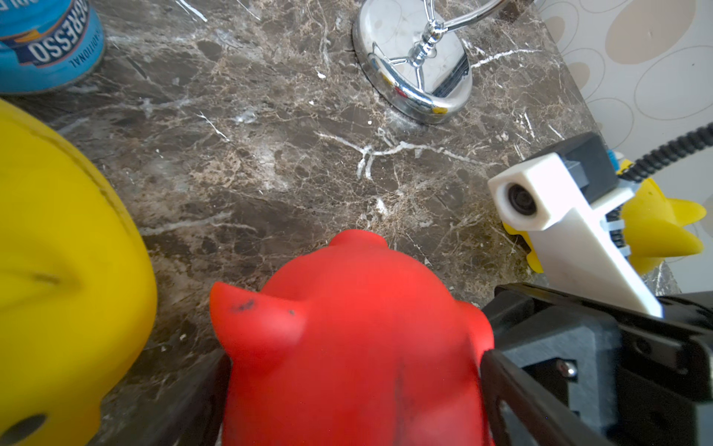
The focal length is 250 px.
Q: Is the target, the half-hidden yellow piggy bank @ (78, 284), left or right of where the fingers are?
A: Left, as far as I can tell.
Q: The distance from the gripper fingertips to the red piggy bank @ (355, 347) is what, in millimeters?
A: Looks like 25 millimeters.
